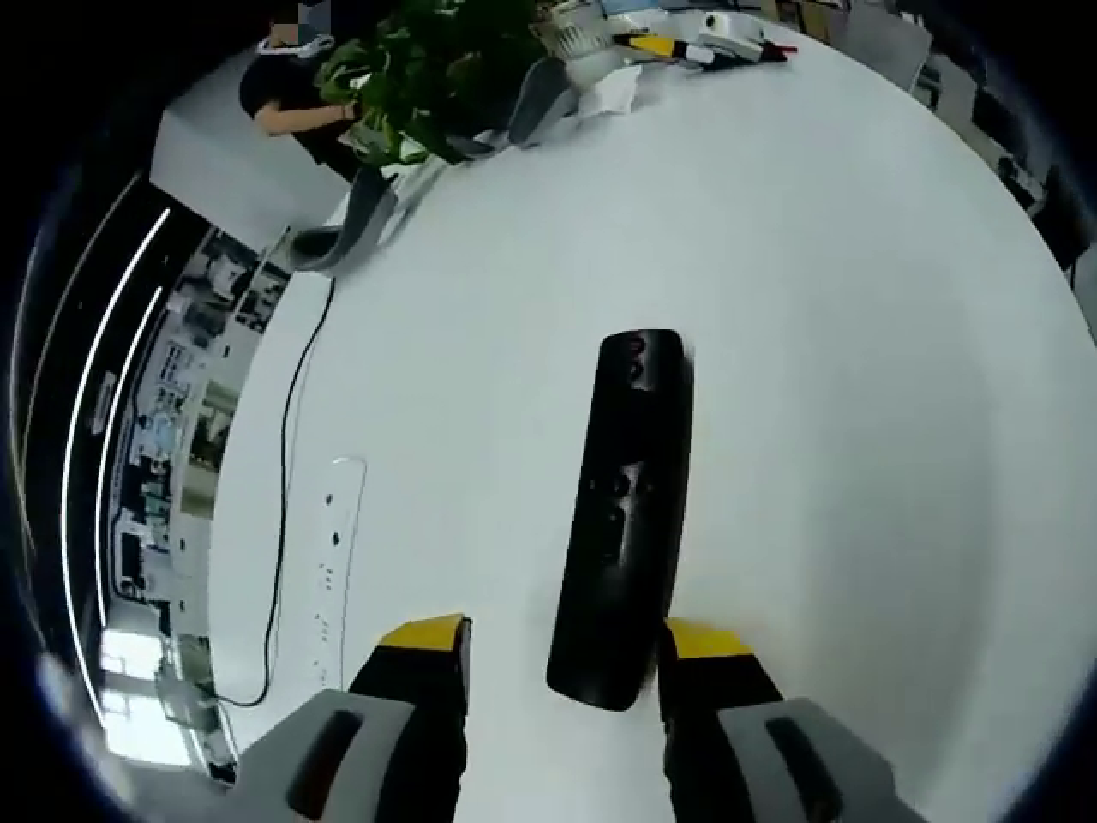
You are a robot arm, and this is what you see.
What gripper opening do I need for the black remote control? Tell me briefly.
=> My estimate is 41 mm.
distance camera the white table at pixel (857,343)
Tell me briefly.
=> Estimated at 118 mm.
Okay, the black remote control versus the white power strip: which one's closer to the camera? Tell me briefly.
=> The black remote control is the nearer one.
